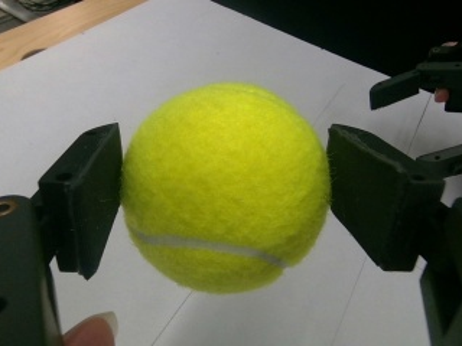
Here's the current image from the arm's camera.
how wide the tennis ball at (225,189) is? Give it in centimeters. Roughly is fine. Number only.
5
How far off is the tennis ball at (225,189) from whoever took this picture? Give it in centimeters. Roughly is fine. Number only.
7
